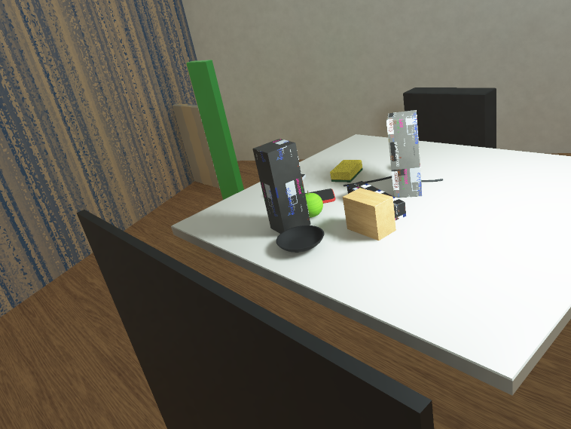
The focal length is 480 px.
* **which nearer the sponge at (346,170) vs the block at (370,213):** The block
* **range to the box at (404,154):** 113 cm
* **point (329,190) distance to camera:** 129 cm
